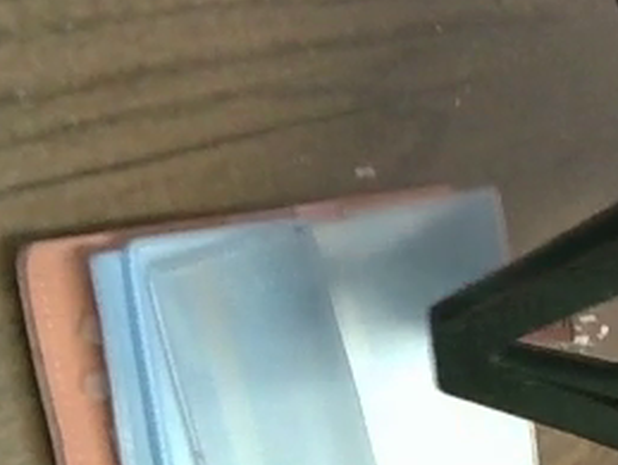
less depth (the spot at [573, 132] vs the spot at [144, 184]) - The spot at [144, 184].
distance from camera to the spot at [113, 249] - 226 mm.
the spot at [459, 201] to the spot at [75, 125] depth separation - 71 mm.
